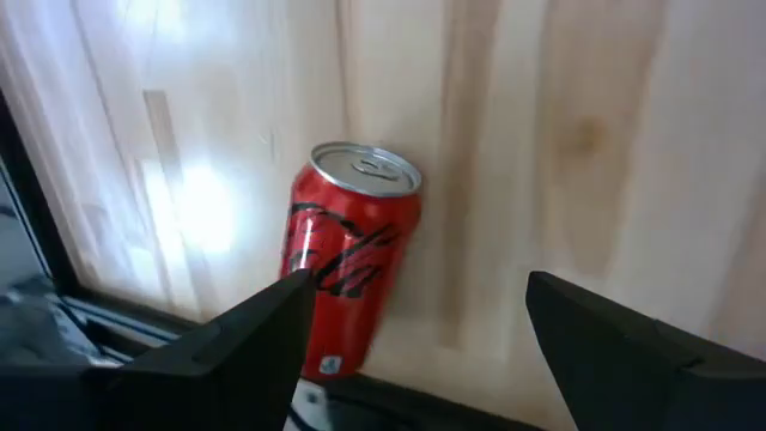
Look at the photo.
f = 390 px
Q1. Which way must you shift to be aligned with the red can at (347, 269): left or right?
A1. Measured against the claw, the red can at (347, 269) lies left.

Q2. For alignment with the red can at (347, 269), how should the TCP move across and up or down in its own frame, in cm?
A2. The in-plane displacement from the gripper axis to the red can at (347, 269) amounts to 2.7 cm left and 2.1 cm down.

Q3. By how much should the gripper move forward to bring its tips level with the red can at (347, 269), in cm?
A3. Only counting the approach direction, the red can at (347, 269) is forward of the fingertip plane by 5.0 cm.

